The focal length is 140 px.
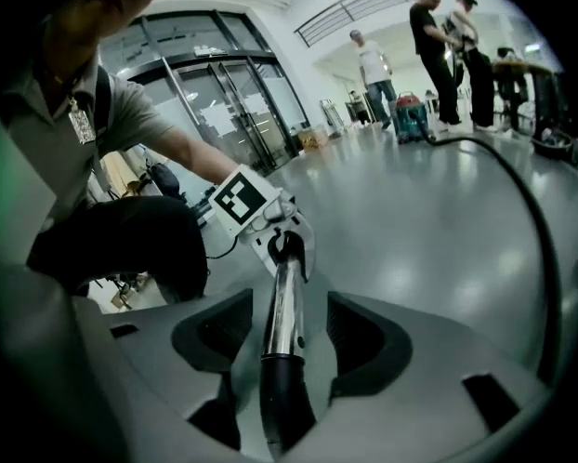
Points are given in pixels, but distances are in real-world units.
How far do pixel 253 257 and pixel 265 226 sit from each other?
486 millimetres

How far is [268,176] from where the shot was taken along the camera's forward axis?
2365 mm

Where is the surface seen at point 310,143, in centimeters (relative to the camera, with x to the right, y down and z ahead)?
(48.9, -193.7, 277.8)

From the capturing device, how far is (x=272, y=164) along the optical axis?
8.545 feet

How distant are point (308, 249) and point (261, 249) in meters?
0.079

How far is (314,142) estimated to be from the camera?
2.720 metres

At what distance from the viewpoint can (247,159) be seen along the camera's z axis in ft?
7.387

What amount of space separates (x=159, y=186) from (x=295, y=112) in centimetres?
341.4

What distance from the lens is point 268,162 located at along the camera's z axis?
8.275ft

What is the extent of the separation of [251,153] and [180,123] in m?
1.270

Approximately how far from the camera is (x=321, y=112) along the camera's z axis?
9.780 feet

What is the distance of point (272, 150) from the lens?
2554 mm

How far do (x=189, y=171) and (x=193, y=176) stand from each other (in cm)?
9.7

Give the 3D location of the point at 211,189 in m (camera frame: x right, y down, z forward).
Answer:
(-1.207, -0.651, 1.970)

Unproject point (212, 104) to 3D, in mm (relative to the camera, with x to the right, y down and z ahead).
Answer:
(-1245, -2052, 1615)

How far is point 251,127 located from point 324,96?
2.741m

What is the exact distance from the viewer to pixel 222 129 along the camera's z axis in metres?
1.839

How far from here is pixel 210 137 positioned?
1745mm
